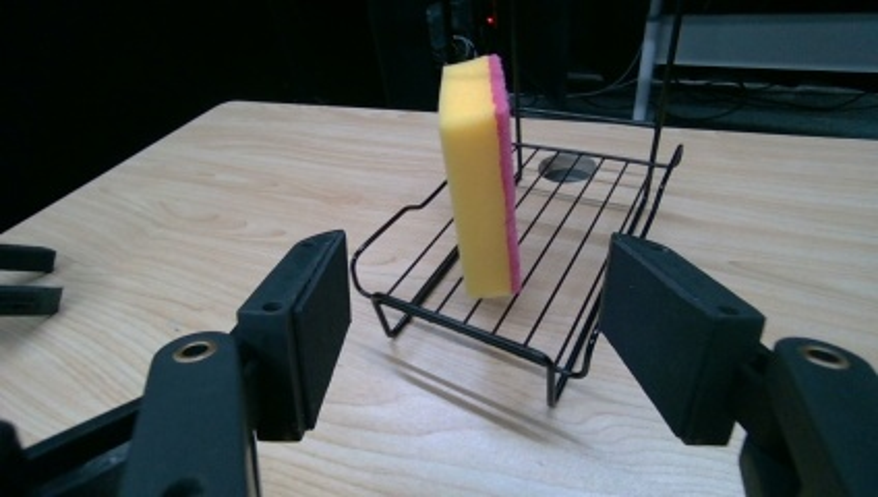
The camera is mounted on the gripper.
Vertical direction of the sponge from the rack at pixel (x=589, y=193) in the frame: up
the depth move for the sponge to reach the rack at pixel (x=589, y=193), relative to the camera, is farther
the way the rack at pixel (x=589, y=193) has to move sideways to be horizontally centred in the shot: left.
